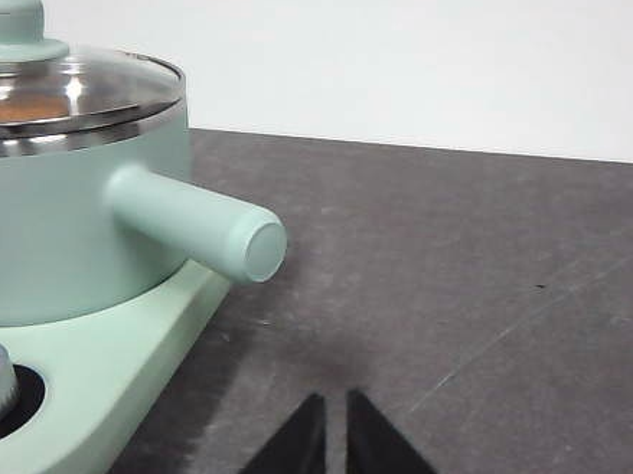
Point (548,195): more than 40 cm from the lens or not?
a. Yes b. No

a

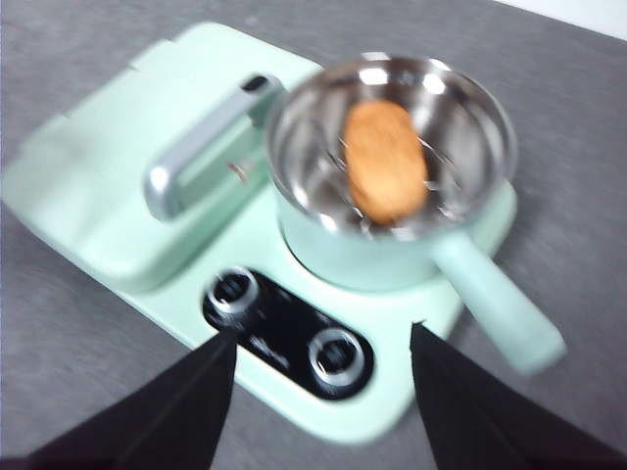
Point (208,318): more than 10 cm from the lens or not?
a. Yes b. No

a

